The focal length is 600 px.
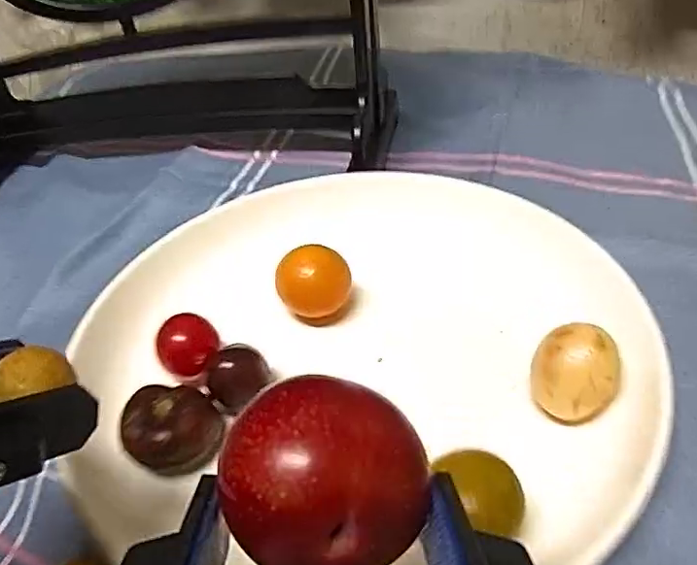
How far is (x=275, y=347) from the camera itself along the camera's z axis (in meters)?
0.278

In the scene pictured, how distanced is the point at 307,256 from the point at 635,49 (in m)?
0.864

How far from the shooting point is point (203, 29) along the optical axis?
375 mm

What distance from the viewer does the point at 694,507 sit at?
0.190 metres

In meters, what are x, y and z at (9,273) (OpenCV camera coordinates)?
(-0.224, -0.010, 0.352)

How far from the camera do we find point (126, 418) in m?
0.224

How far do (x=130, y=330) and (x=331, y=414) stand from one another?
0.653ft

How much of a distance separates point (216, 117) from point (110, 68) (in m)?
0.313

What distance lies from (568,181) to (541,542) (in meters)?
0.234

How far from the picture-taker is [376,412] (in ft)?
0.355

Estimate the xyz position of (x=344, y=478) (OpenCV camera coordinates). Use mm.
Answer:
(-1, 33, 97)

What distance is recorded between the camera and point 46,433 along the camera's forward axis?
127 millimetres

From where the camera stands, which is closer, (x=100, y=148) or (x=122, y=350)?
(x=122, y=350)

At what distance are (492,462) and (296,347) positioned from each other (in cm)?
12.3

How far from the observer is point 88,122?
44.1 centimetres

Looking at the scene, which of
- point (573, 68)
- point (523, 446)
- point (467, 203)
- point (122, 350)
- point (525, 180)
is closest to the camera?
point (523, 446)

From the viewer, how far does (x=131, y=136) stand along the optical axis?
440mm

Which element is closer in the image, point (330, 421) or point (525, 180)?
point (330, 421)

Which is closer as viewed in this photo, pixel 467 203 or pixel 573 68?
pixel 467 203

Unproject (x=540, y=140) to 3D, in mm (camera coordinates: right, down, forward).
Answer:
(132, -100, 389)

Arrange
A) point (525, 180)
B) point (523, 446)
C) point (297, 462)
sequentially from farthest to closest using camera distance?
point (525, 180) → point (523, 446) → point (297, 462)

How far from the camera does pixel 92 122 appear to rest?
44.0 centimetres

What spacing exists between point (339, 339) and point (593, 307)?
0.119 m
